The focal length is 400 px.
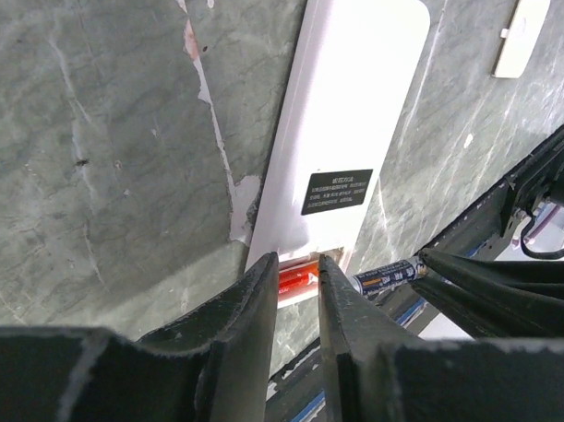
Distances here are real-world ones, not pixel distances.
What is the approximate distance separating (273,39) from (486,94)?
0.580 feet

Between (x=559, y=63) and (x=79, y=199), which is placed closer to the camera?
(x=79, y=199)

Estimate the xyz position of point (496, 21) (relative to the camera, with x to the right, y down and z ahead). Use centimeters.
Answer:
(11.8, -10.5, 21.0)

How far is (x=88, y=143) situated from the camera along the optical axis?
0.109 metres

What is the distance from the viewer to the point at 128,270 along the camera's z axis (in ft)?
0.443

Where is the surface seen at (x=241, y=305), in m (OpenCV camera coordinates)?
(-0.009, 0.022, 0.094)

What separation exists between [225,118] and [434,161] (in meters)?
0.155

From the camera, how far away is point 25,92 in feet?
0.312

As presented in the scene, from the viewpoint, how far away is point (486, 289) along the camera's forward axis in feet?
0.487

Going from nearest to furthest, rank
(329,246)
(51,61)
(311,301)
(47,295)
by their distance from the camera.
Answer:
(51,61)
(47,295)
(329,246)
(311,301)

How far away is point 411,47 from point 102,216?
0.398 feet

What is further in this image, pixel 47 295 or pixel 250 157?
pixel 250 157

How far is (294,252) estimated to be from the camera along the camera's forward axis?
0.524 feet

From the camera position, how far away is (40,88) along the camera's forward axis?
0.096 m

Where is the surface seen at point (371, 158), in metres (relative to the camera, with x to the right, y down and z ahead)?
(0.037, -0.021, 0.160)

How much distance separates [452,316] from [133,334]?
12.5cm

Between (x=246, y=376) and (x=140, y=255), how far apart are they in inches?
2.64

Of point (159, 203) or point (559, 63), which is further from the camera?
point (559, 63)

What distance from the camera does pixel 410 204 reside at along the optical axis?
0.244 metres

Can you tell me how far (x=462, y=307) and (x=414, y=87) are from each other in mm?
105

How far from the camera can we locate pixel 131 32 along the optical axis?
10.3cm

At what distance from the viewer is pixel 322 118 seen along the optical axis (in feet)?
0.445

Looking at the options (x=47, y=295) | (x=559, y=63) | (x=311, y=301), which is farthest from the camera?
(x=559, y=63)
